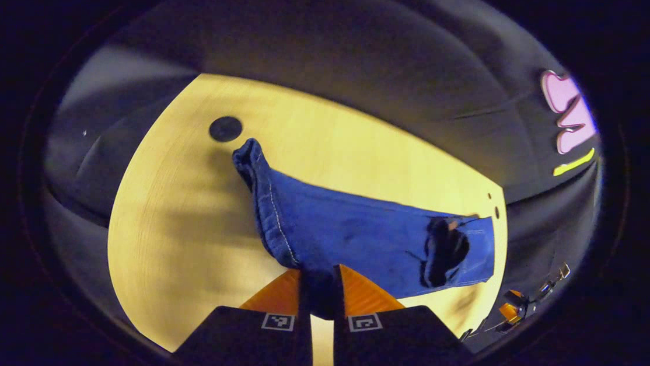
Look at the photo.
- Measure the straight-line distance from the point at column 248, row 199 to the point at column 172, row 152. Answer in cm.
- 16.3 cm
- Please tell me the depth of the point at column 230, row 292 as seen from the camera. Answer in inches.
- 7.4 in
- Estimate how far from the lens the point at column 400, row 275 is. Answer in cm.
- 27.2 cm
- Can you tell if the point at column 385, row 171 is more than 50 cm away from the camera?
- no
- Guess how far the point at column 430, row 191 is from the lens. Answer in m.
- 0.343 m
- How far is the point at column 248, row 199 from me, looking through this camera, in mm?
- 243 mm
